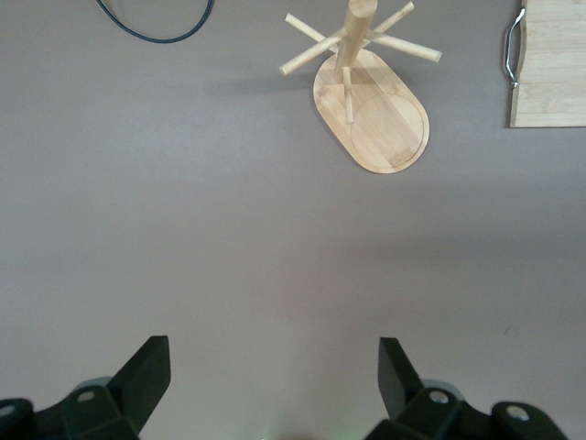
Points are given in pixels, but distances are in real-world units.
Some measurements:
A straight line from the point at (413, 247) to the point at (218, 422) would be 52 cm long.
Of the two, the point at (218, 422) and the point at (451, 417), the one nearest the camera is the point at (451, 417).
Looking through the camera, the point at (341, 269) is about 64 cm away.
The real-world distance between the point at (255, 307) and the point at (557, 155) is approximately 58 cm.
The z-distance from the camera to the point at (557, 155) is 59 cm.
